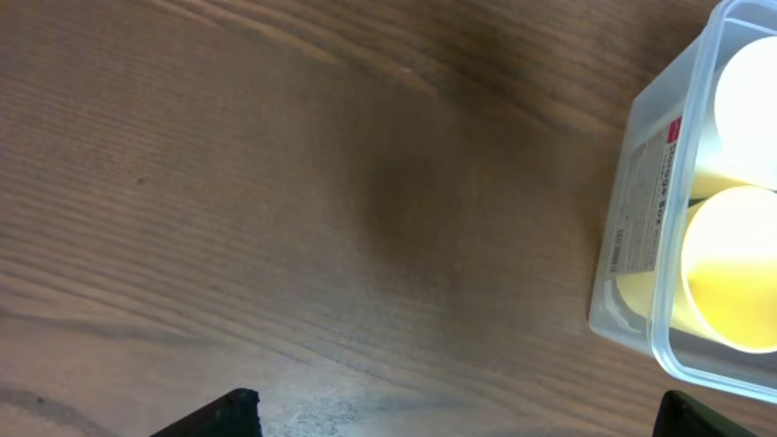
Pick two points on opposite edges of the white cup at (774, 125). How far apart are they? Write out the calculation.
True size: about 7.4 cm
Opposite edges: (774, 37), (774, 188)
Apparent size = 188 - 37 = 151 px
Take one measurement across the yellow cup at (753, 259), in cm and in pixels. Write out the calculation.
True size: about 7.7 cm
Opposite edges: (740, 349), (765, 189)
Apparent size = sqrt((765 - 740)^2 + (349 - 189)^2) = 162 px
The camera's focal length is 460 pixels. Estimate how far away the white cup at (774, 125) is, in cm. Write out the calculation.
Distance from the camera = focal length * true size / apparent size = 460 * 7.4 / 151 = 22.5 cm
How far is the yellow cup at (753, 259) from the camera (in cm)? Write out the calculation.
Distance from the camera = focal length * true size / apparent size = 460 * 7.7 / 162 = 21.9 cm
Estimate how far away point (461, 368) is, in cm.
27.8
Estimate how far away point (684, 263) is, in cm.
20.2
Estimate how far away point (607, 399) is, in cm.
28.9
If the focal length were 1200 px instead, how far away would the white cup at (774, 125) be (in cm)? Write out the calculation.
Distance from the camera = focal length * true size / apparent size = 1200 * 7.4 / 151 = 58.8 cm
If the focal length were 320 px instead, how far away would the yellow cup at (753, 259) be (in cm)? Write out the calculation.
Distance from the camera = focal length * true size / apparent size = 320 * 7.7 / 162 = 15.2 cm
